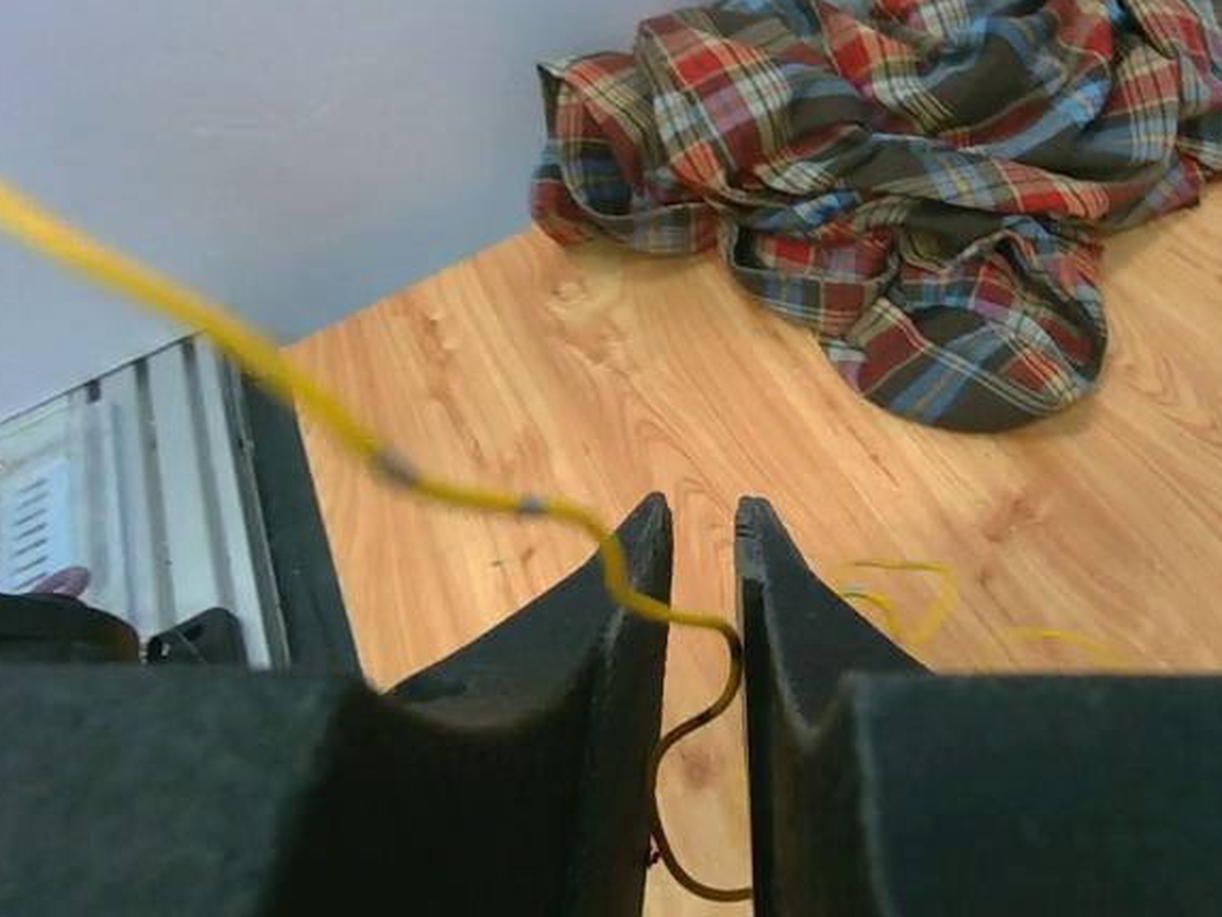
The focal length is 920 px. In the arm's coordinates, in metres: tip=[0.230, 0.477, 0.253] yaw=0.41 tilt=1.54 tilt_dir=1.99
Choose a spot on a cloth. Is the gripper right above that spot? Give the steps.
Cloth: at (901, 143)
Going straight down, the gripper lands at: (834, 855)
Offset right in the image ≈ 0.055 m
Offset up in the image ≈ 0.295 m
Image right, in the arm's axes = (cos(yaw), sin(yaw)) = (cos(0.41), sin(0.41)) = (0.917, 0.399)
Image up, in the arm's axes = (-sin(yaw), cos(yaw)) = (-0.399, 0.917)
Move = offset right · image right + offset up · image up = 0.055 · (0.917, 0.399) + 0.295 · (-0.399, 0.917) = (-0.067, 0.292) m
Target = tip + move = (0.230, 0.477) + (-0.067, 0.292) = (0.163, 0.769) m
Distance to move = √((-0.067)² + 0.292²) = 0.300 m
Lined up (within 0.02 m)? 0.300 ≥ 0.02, so no
